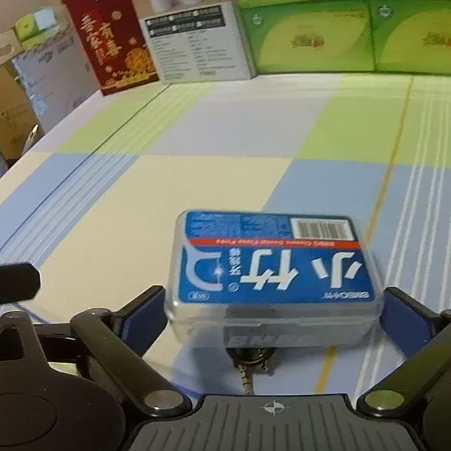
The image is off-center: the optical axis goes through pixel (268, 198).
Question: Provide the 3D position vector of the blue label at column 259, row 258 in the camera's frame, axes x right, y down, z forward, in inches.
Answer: (-0.2, 0.9, 5.7)

